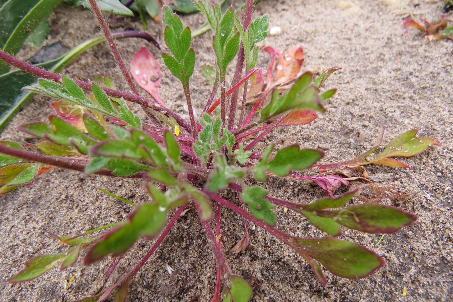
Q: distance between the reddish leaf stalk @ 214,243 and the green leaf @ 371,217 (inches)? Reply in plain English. About 1.4 inches.
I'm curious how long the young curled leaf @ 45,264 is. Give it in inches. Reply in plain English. I'd put the young curled leaf @ 45,264 at 0.7 inches.
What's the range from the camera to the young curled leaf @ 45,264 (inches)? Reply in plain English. Roughly 2.8 inches.
